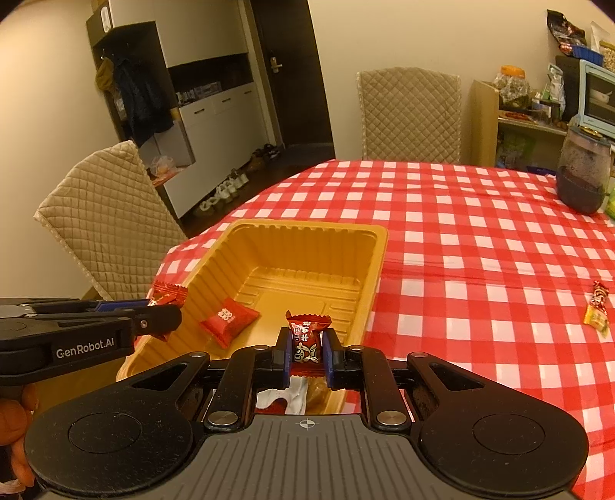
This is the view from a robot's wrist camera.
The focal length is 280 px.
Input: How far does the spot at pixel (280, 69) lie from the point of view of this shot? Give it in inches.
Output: about 104.1 in
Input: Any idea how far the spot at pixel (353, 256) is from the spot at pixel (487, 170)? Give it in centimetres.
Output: about 46.1 cm
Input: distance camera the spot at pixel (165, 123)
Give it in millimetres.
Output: about 1839 mm
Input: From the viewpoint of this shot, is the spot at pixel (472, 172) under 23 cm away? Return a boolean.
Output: false
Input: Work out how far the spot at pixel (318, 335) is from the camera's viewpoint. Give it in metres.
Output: about 0.132 m
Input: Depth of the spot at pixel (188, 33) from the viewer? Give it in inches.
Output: about 65.2 in
